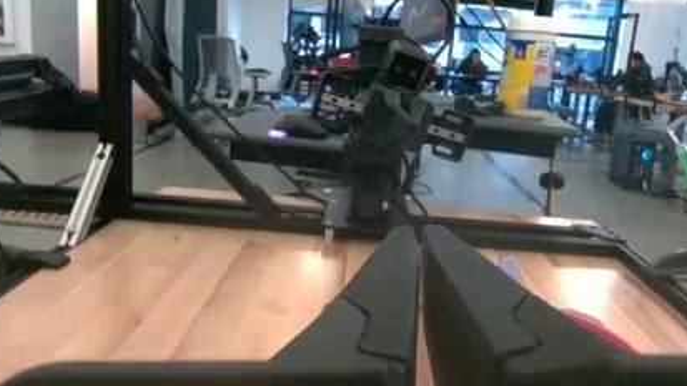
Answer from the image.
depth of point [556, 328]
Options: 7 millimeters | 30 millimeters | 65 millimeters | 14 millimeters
65 millimeters
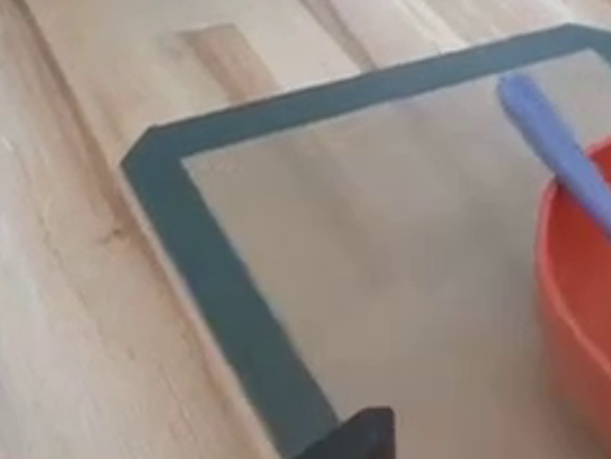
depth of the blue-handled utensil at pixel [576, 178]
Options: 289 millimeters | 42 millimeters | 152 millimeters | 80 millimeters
289 millimeters
